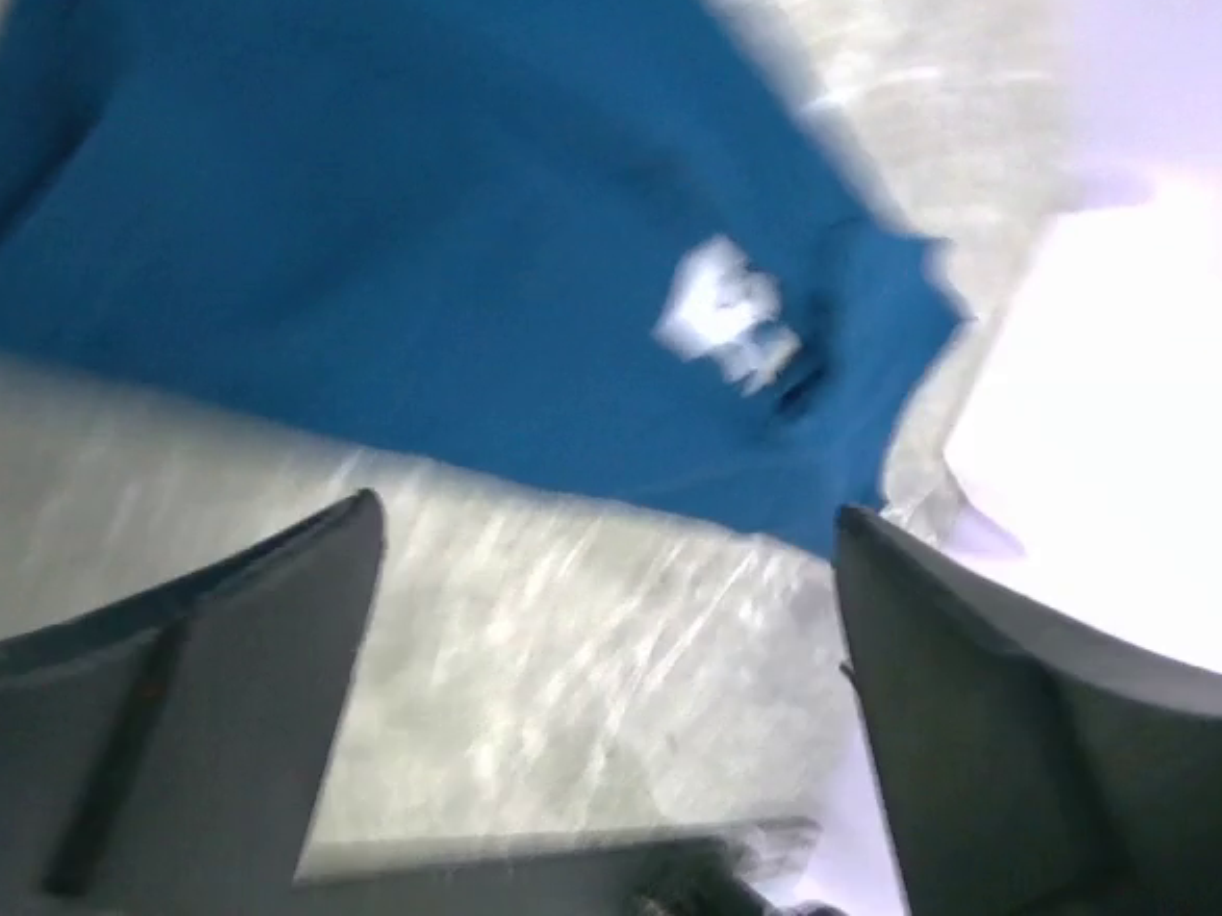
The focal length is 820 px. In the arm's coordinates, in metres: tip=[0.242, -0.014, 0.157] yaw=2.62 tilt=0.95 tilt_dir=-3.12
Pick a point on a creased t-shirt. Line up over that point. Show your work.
Creased t-shirt: pixel (444, 188)
Spot straight below the gripper: (235, 336)
Gap right in the picture: about 0.076 m
Gap up in the picture: about 0.032 m
Picture right, in the arm's axes = (cos(yaw), sin(yaw)) = (cos(2.62), sin(2.62)) = (-0.867, 0.498)
Picture up, in the arm's axes = (-sin(yaw), cos(yaw)) = (-0.498, -0.867)
Move = gap right * picture right + gap up * picture up = 0.076 * (-0.867, 0.498) + 0.032 * (-0.498, -0.867) = (-0.082, 0.010) m
New position = tip + move = (0.242, -0.014) + (-0.082, 0.010) = (0.160, -0.004) m
Length of the move = sqrt((-0.082)^2 + 0.010^2) = 0.083 m
Already lined up (within 0.02 m)? 0.083 >= 0.02, so no
